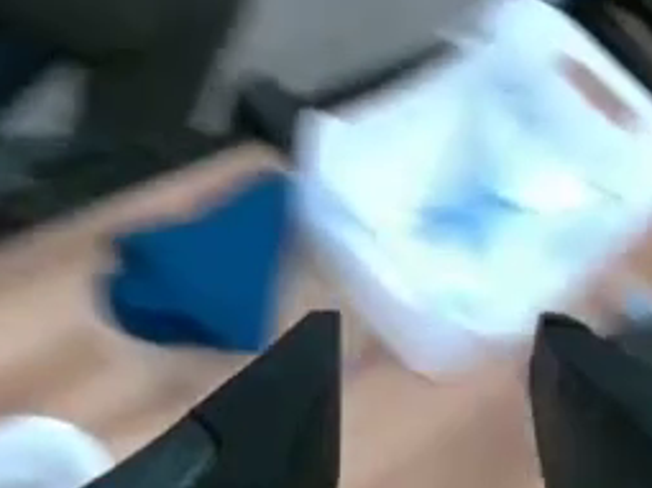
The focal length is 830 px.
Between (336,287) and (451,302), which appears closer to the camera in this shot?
(451,302)

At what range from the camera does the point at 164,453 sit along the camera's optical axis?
0.069m

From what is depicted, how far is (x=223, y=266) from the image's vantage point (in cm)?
39.3

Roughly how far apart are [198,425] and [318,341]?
23mm

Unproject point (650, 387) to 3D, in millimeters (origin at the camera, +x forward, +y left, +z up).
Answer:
(80, -32, -14)

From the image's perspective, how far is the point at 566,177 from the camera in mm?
479

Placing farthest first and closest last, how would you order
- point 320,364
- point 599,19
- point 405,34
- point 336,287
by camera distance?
point 405,34 → point 599,19 → point 336,287 → point 320,364

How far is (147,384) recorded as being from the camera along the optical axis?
0.395 m

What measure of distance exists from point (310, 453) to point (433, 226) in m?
0.381

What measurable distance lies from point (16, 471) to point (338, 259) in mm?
180

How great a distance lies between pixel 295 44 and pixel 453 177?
1.210 meters

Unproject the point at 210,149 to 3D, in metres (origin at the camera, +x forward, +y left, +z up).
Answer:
(0.465, 0.064, 0.053)

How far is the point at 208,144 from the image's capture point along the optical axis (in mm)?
467

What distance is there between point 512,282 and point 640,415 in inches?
14.22

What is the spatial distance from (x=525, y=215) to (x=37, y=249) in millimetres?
260

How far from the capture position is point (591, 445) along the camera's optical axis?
0.270 feet

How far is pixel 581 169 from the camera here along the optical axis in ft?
1.570

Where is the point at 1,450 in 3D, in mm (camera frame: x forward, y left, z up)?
(305, 116, -74)

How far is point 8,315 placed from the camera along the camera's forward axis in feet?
1.292

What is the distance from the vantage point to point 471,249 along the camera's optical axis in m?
0.451

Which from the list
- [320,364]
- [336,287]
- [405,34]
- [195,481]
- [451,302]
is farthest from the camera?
[405,34]

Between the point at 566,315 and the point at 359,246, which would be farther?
the point at 566,315

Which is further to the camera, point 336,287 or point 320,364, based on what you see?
point 336,287
